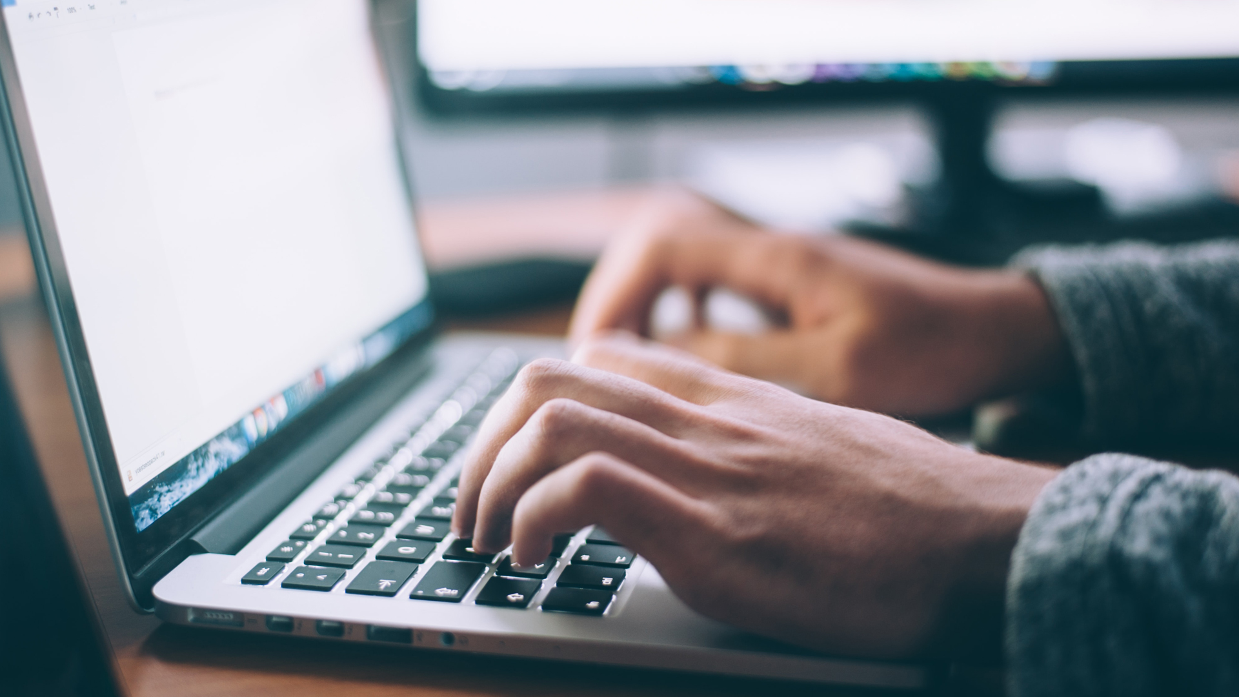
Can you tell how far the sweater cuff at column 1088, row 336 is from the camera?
about 47.7 centimeters

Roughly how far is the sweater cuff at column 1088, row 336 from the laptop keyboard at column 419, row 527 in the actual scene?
about 28.7 centimeters

